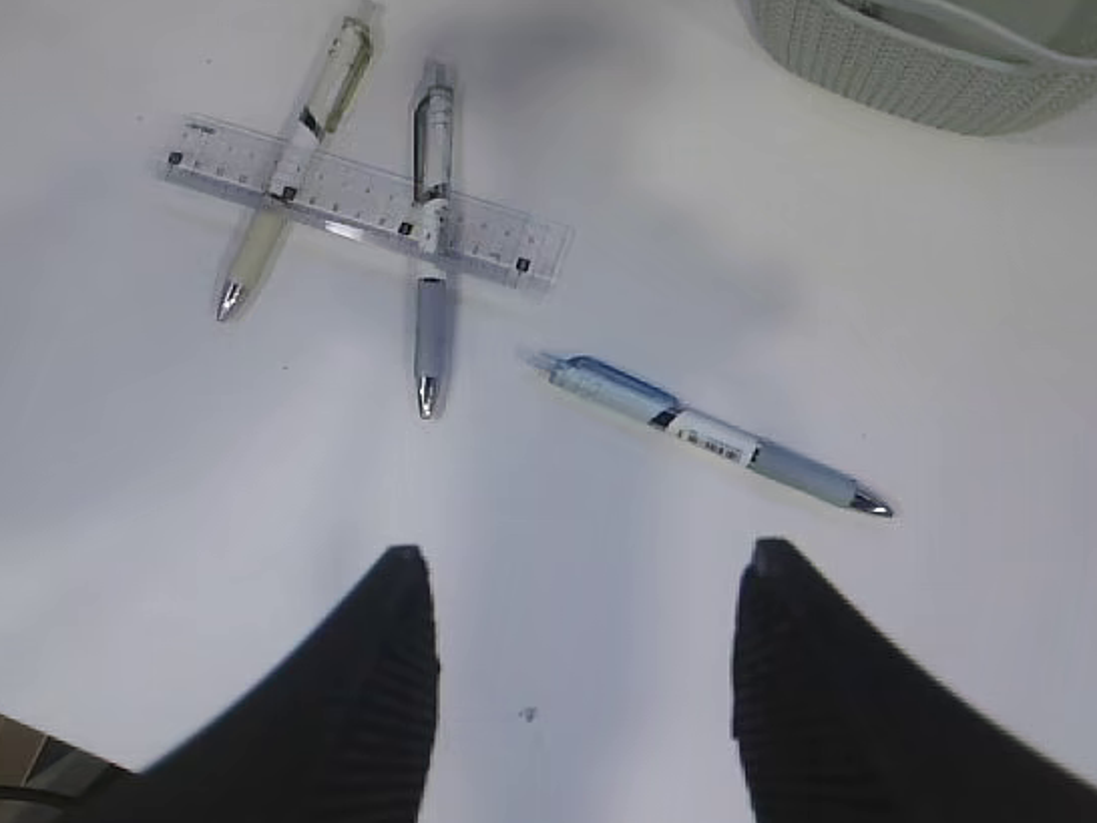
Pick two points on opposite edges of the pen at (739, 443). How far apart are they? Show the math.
Actual size ~ 14.7 cm
Edge pixels: (536, 355), (890, 509)
Size in pixels = sqrt((890 - 536)**2 + (509 - 355)**2) = 386 px
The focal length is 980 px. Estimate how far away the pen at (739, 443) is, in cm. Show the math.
Depth = focal length * actual size / size in pixels = 980 * 14.7 / 386 = 37.3 cm
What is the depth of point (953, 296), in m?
0.39
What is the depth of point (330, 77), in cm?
41.1
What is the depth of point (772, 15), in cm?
36.7
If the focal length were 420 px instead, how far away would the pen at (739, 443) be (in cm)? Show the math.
Depth = focal length * actual size / size in pixels = 420 * 14.7 / 386 = 16.0 cm
